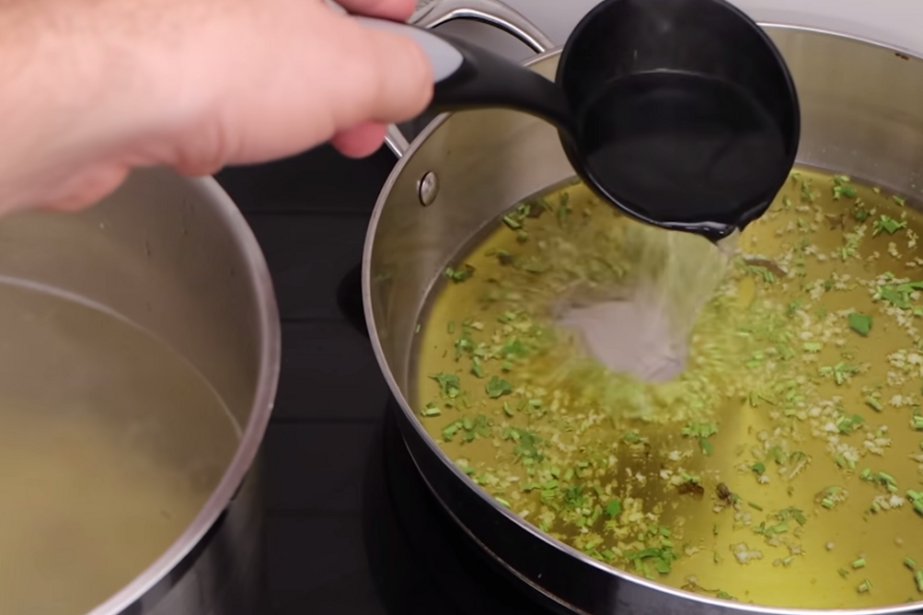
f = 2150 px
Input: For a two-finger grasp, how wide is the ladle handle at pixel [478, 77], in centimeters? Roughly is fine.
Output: Width-wise, the ladle handle at pixel [478, 77] comes in at 2cm.
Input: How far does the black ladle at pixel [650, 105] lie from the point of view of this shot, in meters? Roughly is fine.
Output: The camera is separated from the black ladle at pixel [650, 105] by 0.77m.
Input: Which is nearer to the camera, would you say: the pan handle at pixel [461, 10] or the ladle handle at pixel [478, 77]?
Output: Depth-wise, of the pan handle at pixel [461, 10] and the ladle handle at pixel [478, 77], the nearer is the ladle handle.
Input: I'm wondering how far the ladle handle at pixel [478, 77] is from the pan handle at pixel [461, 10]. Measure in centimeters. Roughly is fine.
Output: distance from the pan handle at pixel [461, 10] to the ladle handle at pixel [478, 77] is roughly 12cm
